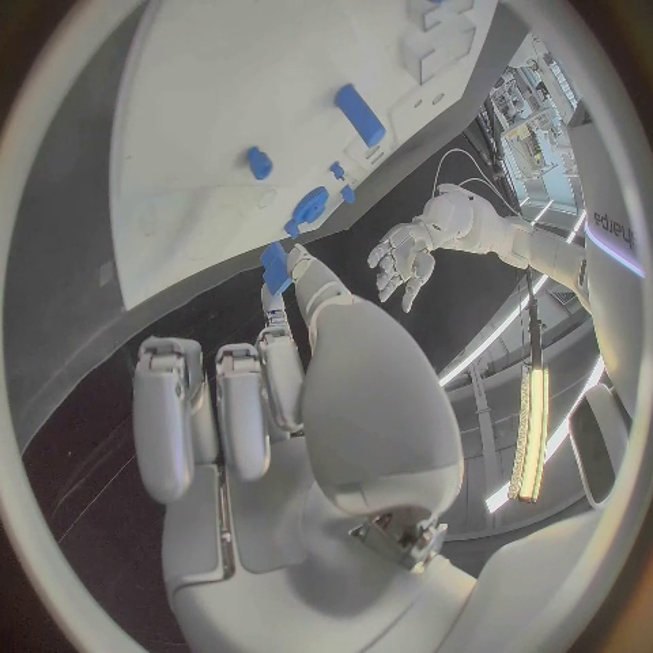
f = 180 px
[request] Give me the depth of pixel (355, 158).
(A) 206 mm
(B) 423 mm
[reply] A
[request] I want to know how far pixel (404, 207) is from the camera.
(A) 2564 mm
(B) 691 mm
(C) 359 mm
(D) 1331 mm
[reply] B
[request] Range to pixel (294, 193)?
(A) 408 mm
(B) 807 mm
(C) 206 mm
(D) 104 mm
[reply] C
